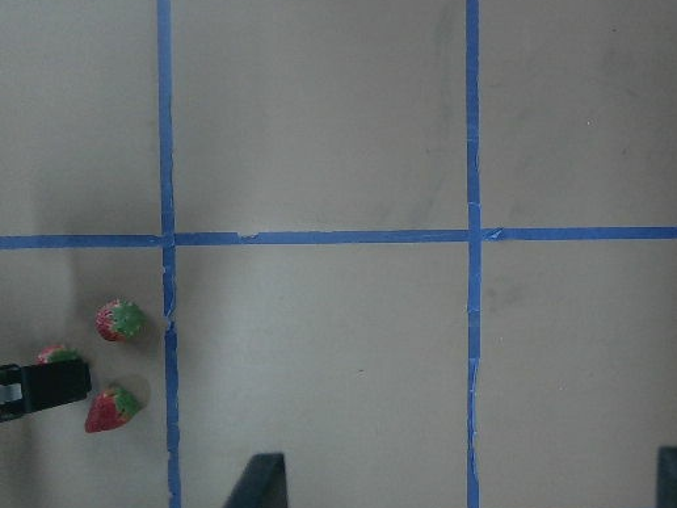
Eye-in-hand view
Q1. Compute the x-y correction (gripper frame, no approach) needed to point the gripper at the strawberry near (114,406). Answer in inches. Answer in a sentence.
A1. In the tool frame, pointing the fingers straight at the strawberry near (114,406) calls for a shift of 9.8in left and 3.7in down.

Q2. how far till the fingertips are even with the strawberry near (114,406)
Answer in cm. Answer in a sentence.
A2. Moving straight along its axis, the tool tip reaches the level of the strawberry near (114,406) after 28.9cm.

